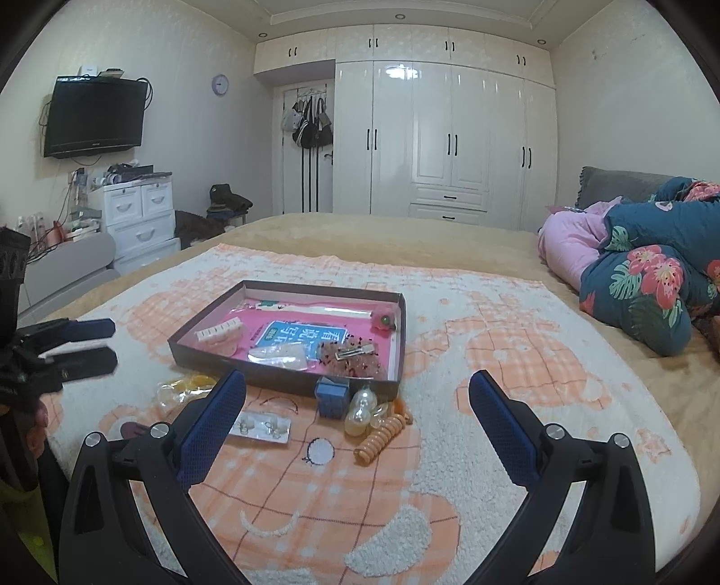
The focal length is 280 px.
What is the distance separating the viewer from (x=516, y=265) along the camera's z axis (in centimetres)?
82.6

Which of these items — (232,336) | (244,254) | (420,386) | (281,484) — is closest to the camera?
(281,484)

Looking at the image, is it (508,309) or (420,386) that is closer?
(420,386)

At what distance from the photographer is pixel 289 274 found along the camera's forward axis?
0.633m

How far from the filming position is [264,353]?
32.3 cm

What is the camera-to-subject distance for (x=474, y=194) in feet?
7.973

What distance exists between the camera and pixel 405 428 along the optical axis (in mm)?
247

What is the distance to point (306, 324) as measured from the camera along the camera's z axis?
43.6cm

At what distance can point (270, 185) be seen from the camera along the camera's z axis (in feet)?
10.765

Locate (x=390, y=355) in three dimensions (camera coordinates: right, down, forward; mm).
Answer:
(46, 80, 369)

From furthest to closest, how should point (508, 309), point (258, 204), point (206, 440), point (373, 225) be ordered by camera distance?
point (258, 204) > point (373, 225) > point (508, 309) > point (206, 440)

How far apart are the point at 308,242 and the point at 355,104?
220.9 centimetres

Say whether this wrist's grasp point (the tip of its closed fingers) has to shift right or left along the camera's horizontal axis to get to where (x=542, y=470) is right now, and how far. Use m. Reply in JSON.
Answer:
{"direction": "right", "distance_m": 0.049}

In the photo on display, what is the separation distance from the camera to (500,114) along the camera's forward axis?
203.4cm

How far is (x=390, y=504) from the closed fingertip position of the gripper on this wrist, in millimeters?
132

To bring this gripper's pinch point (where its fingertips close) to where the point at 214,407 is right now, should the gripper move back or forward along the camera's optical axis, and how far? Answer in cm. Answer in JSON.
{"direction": "back", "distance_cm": 4.9}

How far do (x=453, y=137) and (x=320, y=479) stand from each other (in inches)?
112.09

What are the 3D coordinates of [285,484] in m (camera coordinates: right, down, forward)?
(-0.059, 0.152, 0.181)

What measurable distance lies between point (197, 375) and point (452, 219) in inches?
106.06

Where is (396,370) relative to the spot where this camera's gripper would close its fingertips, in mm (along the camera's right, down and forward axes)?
(46, 51, 191)

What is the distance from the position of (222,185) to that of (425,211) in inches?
79.66

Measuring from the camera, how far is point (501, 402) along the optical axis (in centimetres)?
8.2

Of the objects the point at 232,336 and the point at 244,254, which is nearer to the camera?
the point at 232,336

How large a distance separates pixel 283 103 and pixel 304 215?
2382mm

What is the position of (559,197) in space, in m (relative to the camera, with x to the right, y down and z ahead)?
(2.065, -1.012, 2.131)

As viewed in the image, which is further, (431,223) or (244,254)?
(431,223)

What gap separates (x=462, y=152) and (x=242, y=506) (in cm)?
288.0
